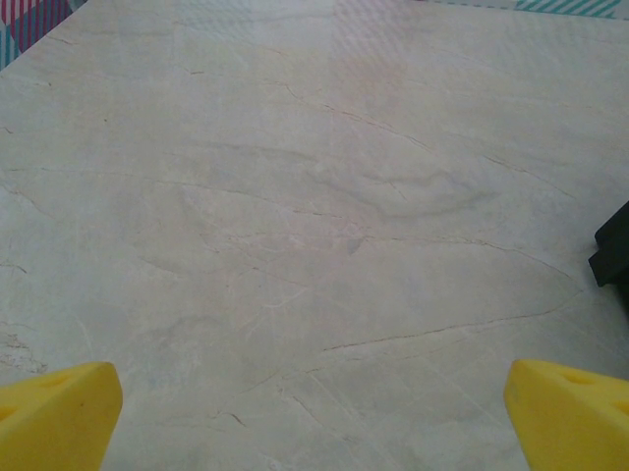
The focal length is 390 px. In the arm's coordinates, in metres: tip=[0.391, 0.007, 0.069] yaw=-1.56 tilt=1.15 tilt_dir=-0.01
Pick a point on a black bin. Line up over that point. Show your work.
Black bin: pixel (614, 250)
Spot straight below the gripper: (304, 434)
Error right in the picture ~ 0.132 m
Error up in the picture ~ 0.066 m
Picture right, in the arm's axes = (cos(yaw), sin(yaw)) = (cos(-1.56), sin(-1.56)) = (0.011, -1.000)
Picture up, in the arm's axes = (-sin(yaw), cos(yaw)) = (1.000, 0.011)
Move = error right * picture right + error up * picture up = 0.132 * (0.011, -1.000) + 0.066 * (1.000, 0.011) = (0.067, -0.131) m
New position = tip + move = (0.391, 0.007) + (0.067, -0.131) = (0.458, -0.124) m
Distance to move = sqrt(0.067**2 + (-0.131)**2) = 0.147 m
Lined up before the move (within 0.02 m)? 0.147 >= 0.02, so no
